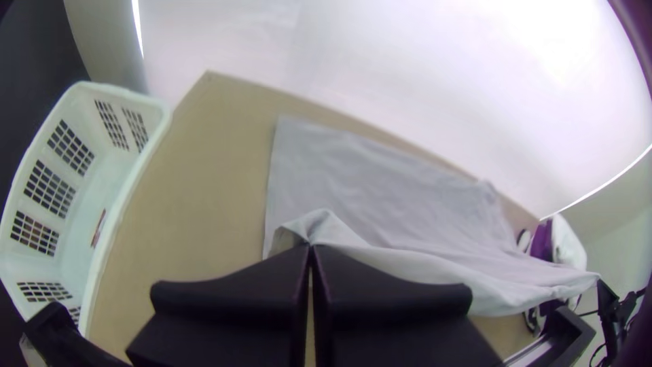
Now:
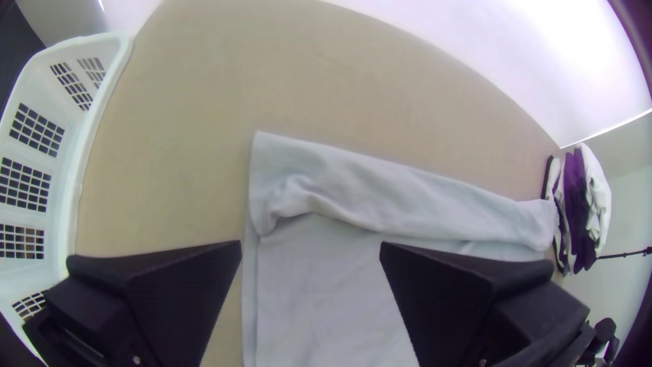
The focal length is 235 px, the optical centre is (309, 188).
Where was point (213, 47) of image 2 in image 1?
[236, 140]
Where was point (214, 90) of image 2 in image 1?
[234, 176]
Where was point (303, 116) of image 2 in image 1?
[293, 206]
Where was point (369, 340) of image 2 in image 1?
out of view
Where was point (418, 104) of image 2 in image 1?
[385, 200]
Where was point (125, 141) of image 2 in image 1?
[164, 198]
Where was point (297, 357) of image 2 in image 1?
out of view
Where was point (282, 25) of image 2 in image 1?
[289, 128]
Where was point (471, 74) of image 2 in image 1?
[443, 168]
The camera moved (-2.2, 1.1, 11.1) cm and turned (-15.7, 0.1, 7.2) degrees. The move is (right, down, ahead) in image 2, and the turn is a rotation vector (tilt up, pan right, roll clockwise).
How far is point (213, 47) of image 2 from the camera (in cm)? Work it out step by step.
In image 1: (236, 140)
Lens distortion: too large to triangulate
Depth: about 24.2 cm
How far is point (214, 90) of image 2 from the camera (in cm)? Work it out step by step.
In image 1: (234, 176)
Lens distortion: too large to triangulate
Depth: about 23.4 cm
